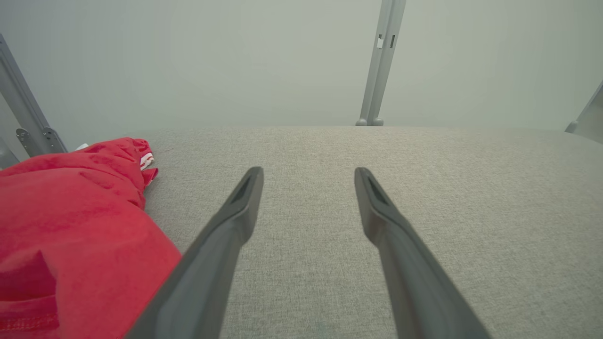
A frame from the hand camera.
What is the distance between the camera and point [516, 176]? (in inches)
11.9 inches or so.
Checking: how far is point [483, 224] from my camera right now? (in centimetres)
I'd estimate 22.9 centimetres.
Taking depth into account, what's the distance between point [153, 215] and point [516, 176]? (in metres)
Around 0.445 metres, point to point.
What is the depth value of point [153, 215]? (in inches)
I'd say 8.7 inches.
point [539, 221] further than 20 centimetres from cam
Yes
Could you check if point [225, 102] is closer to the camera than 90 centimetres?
Yes
